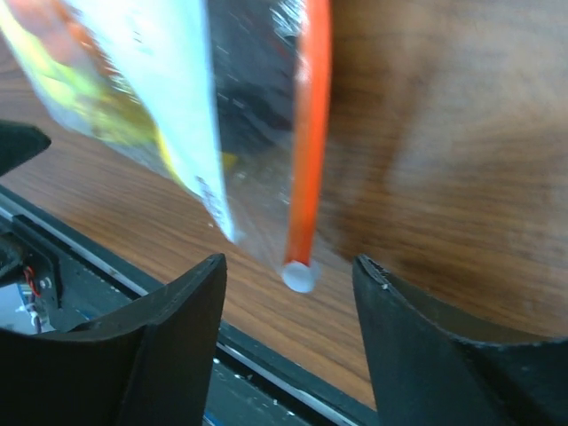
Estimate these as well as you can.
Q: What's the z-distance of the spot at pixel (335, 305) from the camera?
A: I'd estimate 19.1 centimetres.
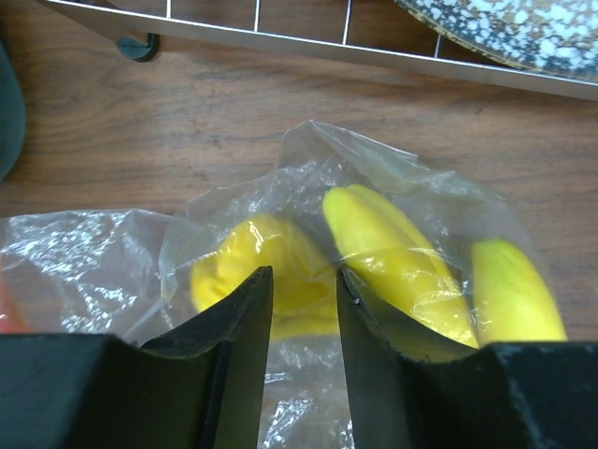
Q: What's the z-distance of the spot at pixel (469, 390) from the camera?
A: I'd estimate 3.8 centimetres.
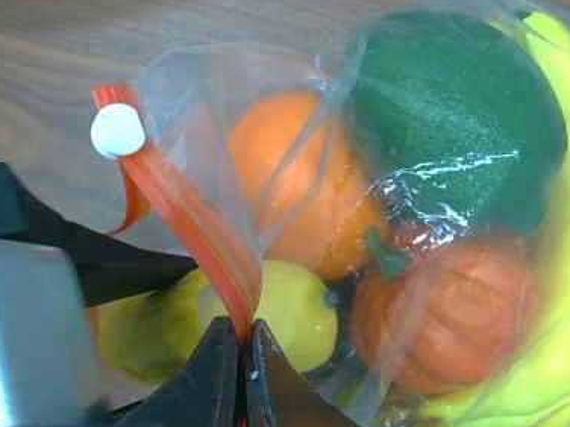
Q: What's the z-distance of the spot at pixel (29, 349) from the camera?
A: I'd estimate 9.2 centimetres.
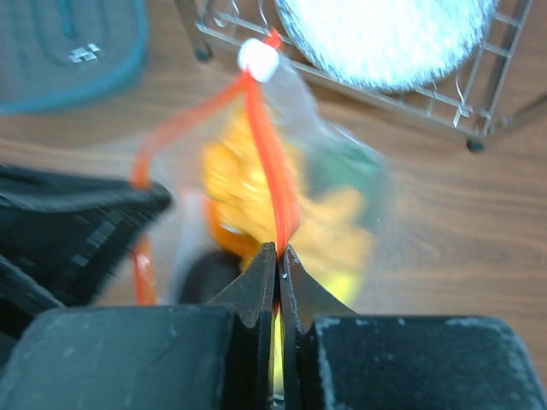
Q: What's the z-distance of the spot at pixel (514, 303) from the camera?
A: I'd estimate 42.0 centimetres.
